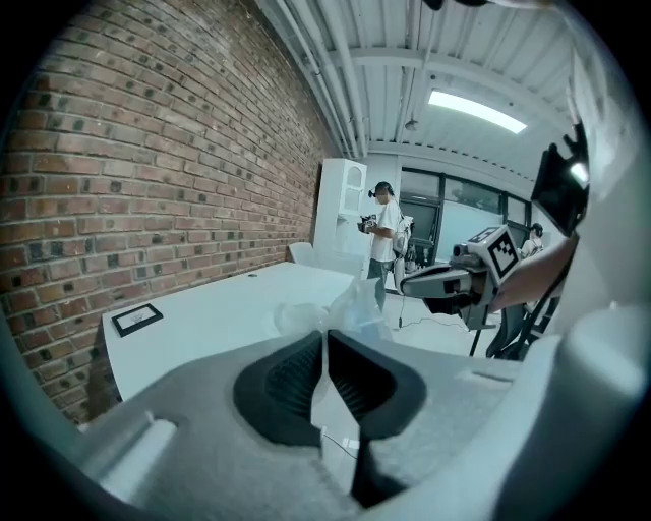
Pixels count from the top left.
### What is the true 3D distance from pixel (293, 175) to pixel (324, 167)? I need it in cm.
approx. 60.3 centimeters

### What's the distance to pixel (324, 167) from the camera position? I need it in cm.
approx. 164.9 centimeters

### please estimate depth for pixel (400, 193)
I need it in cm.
approx. 280.0 centimeters

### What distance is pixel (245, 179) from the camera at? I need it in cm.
approx. 76.7 centimeters

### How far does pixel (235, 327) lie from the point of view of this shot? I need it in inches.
approx. 15.9 inches

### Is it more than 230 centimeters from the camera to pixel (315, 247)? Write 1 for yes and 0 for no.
0

